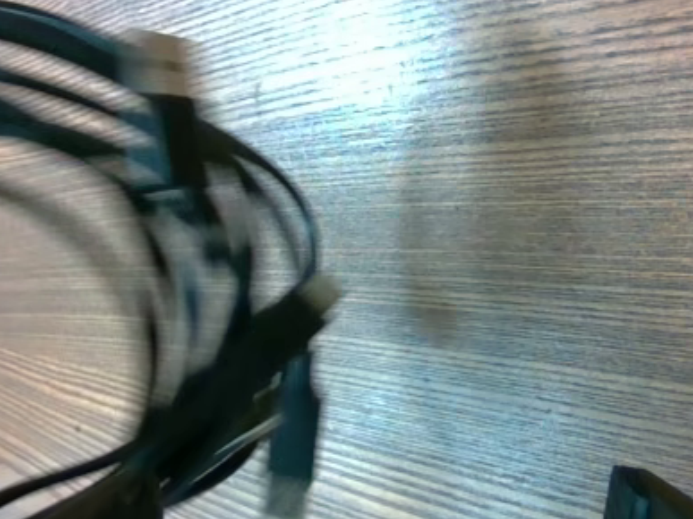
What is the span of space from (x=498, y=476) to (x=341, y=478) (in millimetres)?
73

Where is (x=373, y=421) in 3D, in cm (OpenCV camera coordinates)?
(1.0, 6.0, 21.4)

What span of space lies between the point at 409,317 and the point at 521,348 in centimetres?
4.0

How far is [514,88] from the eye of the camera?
15.2 cm

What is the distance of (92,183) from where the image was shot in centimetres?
28.9

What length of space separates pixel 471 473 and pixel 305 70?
0.477 ft

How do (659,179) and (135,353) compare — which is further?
(135,353)

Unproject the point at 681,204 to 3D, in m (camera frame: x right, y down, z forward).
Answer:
(0.080, -0.013, 0.133)

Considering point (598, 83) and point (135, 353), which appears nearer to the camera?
point (598, 83)

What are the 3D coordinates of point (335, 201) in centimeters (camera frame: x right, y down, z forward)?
(-0.3, -2.0, 19.9)

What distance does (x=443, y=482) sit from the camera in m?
0.201

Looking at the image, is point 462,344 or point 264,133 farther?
point 264,133

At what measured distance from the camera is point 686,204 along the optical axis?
132 millimetres

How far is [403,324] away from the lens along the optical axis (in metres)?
0.194

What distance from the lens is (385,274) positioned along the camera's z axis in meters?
0.193

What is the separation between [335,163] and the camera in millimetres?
195

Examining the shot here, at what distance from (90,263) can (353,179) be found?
0.595 ft

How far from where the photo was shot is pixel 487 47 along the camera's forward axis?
6.05 inches

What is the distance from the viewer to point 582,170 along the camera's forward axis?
14.6 centimetres

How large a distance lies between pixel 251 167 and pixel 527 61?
110 mm

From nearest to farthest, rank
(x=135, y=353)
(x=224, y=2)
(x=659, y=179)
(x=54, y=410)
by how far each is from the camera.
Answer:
(x=659, y=179), (x=224, y=2), (x=135, y=353), (x=54, y=410)

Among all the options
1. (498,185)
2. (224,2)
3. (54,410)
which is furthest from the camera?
(54,410)

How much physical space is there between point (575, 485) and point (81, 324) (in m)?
0.275
